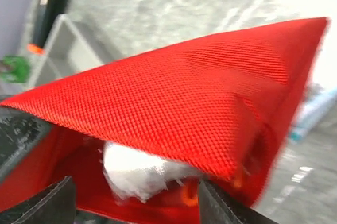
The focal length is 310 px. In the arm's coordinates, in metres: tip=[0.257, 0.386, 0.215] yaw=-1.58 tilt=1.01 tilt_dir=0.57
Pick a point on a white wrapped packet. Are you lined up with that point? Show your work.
White wrapped packet: pixel (141, 174)
Where the gripper would land if lowered vertically: (146, 180)
Offset right in the picture ≈ -0.002 m
Offset up in the picture ≈ 0.004 m
Picture right, in the arm's axes = (cos(yaw), sin(yaw)) = (cos(-1.58), sin(-1.58)) = (-0.009, -1.000)
Picture up, in the arm's axes = (-sin(yaw), cos(yaw)) = (1.000, -0.009)
Move = offset right · picture right + offset up · picture up = -0.002 · (-0.009, -1.000) + 0.004 · (1.000, -0.009) = (0.004, 0.002) m
Target = tip + move = (0.257, 0.386) + (0.004, 0.002) = (0.261, 0.388) m
Length of the move = √(0.004² + 0.002²) = 0.004 m
Lined up (within 0.02 m)? 0.004 < 0.02, so yes
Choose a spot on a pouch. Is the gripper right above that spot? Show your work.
Pouch: pixel (189, 107)
Where the gripper would land if lowered vertically: (146, 180)
Offset right in the picture ≈ 0.048 m
Offset up in the picture ≈ 0.034 m
Picture right, in the arm's axes = (cos(yaw), sin(yaw)) = (cos(-1.58), sin(-1.58)) = (-0.009, -1.000)
Picture up, in the arm's axes = (-sin(yaw), cos(yaw)) = (1.000, -0.009)
Move = offset right · picture right + offset up · picture up = 0.048 · (-0.009, -1.000) + 0.034 · (1.000, -0.009) = (0.034, -0.048) m
Target = tip + move = (0.257, 0.386) + (0.034, -0.048) = (0.291, 0.338) m
Length of the move = √(0.034² + (-0.048)²) = 0.059 m
Lined up (within 0.02 m)? 0.059 ≥ 0.02, so no
